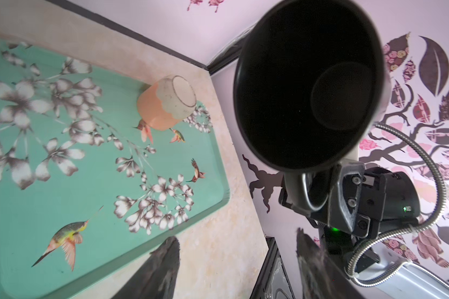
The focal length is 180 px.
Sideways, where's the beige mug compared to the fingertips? Left 13.7 centimetres.
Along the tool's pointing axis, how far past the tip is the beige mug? 28.9 centimetres.
